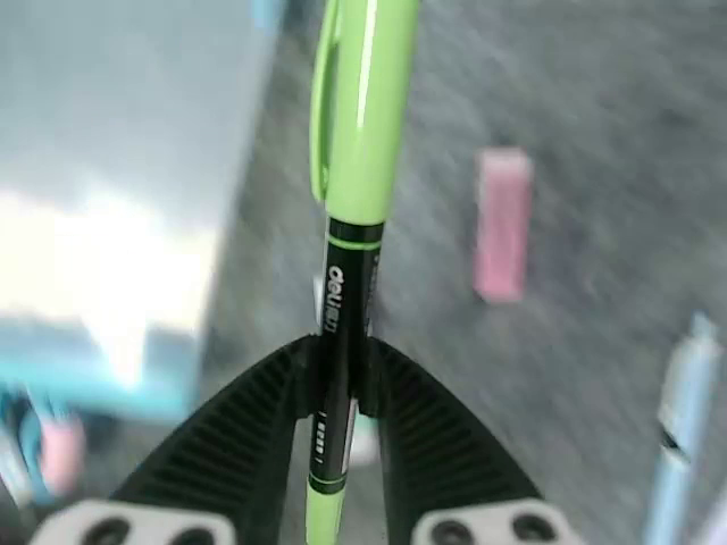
Give me a length estimate for the pink block at [502, 224]. Round it. Say it as you would aloud. seven centimetres
What's the grasp width for the pink block at [502, 224]? Round it. Say it as you would aloud. two centimetres
So how far away from us is the pink block at [502, 224] in this picture? Round it. Say it as you would aloud. twenty-one centimetres
Range to the green pen at [358, 124]? Round it. Say it as you would aloud. ten centimetres
Let me check the distance from the green pen at [358, 124] to the pink block at [502, 224]. Round it. Say it as you would aloud. thirteen centimetres
